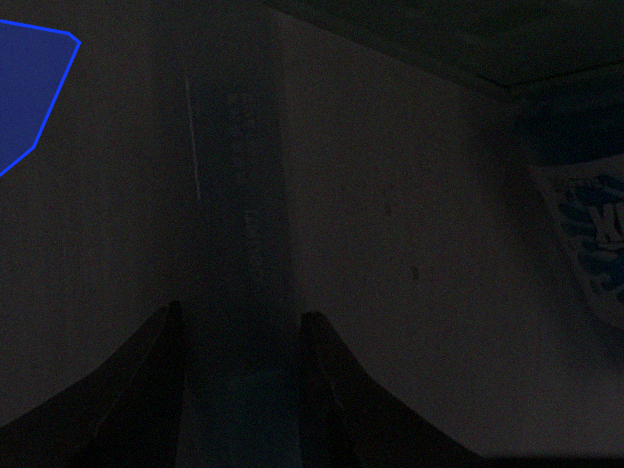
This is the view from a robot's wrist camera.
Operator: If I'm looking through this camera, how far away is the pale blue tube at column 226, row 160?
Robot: 13.7 cm
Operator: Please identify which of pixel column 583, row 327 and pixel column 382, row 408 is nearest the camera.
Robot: pixel column 382, row 408
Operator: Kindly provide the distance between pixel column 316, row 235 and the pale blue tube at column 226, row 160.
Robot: 2.9 cm
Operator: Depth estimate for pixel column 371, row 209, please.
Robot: 15.9 cm
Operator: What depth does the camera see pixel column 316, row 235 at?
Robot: 15.7 cm
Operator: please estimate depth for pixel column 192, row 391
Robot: 14.2 cm
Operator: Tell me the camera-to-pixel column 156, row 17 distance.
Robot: 14.1 cm
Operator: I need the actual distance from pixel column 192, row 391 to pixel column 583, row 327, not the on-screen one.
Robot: 9.3 cm
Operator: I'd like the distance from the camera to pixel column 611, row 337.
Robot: 14.9 cm
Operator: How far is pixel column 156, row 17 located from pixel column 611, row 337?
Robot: 10.9 cm
